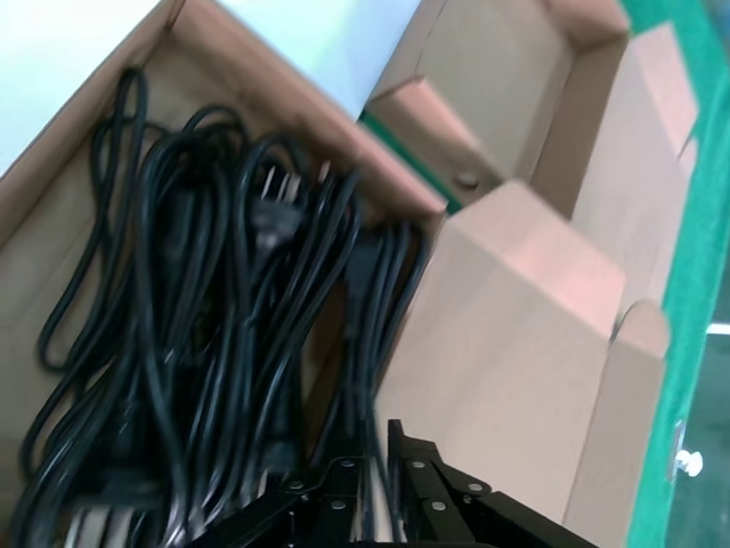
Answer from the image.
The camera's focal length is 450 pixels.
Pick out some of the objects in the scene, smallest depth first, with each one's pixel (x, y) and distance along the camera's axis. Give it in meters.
1. black power cable: [199, 284]; 0.197 m
2. open cardboard box: [513, 314]; 0.291 m
3. open cardboard box: [556, 96]; 0.431 m

